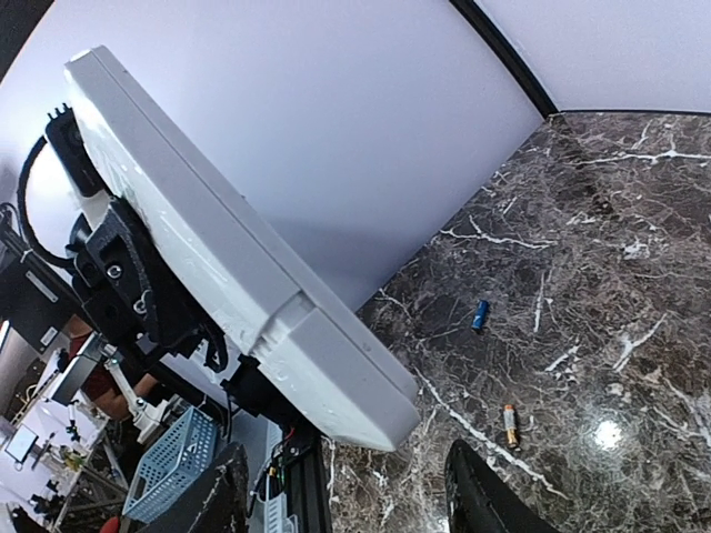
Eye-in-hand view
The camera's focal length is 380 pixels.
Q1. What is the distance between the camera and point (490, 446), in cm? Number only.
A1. 31.5

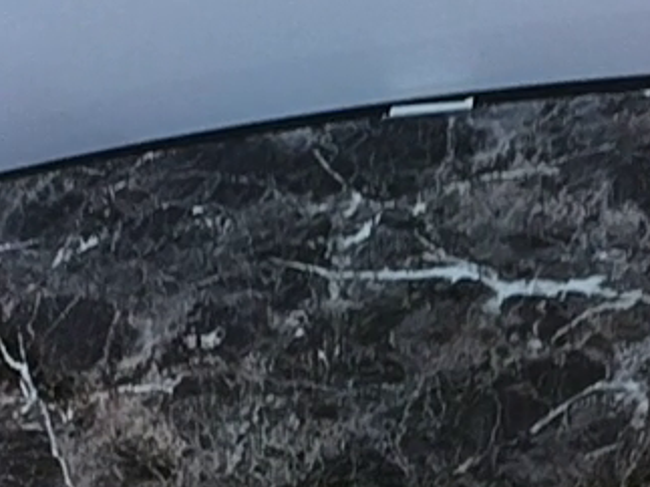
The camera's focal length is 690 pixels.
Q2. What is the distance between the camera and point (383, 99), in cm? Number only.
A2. 50.0

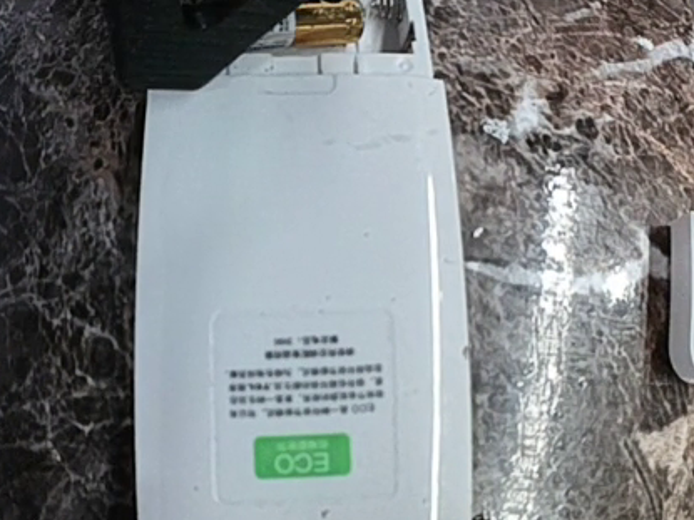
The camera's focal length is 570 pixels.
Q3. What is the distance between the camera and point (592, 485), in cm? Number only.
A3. 10.5

